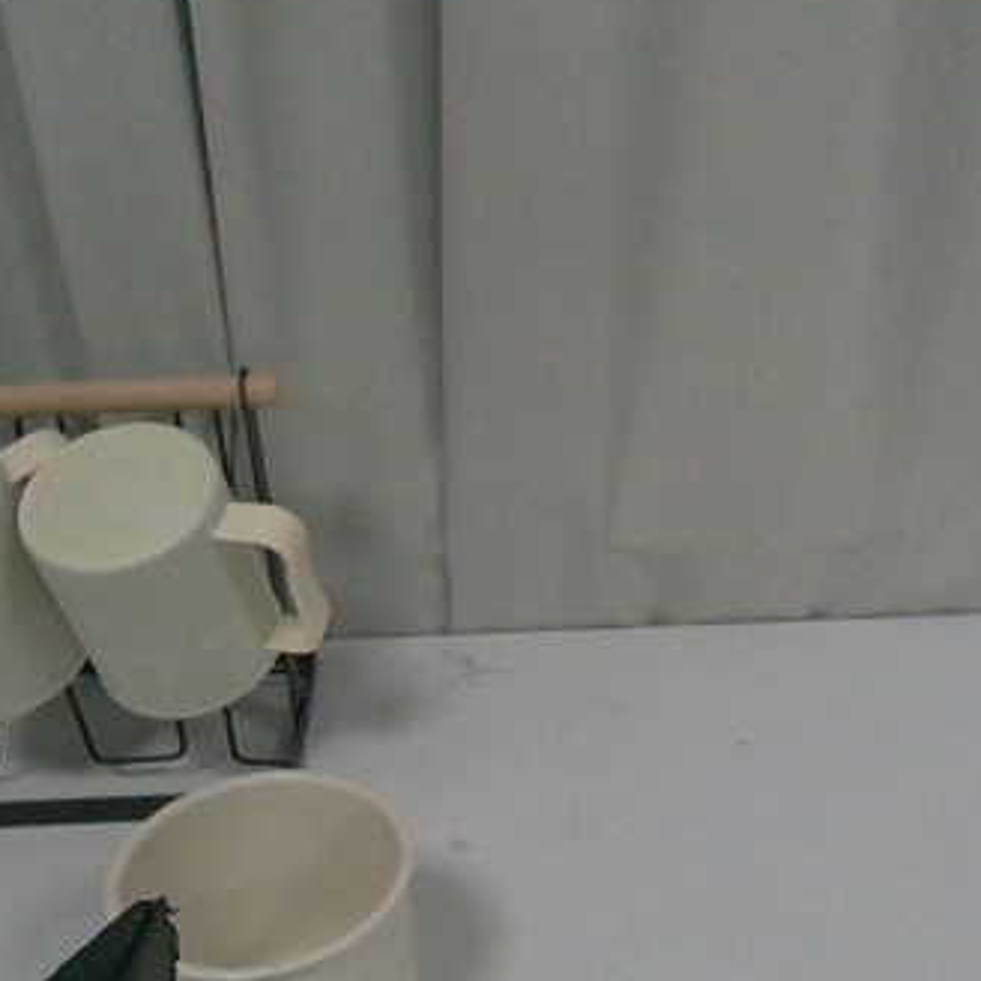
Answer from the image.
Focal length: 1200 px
Q1. If only the left half of the picture were blacked out, would the cup at (279,871) be mostly blacked out too?
A1. yes

Q2. If this photo were rotated 360 degrees, which side would the cup at (279,871) be on, right or left?
A2. left

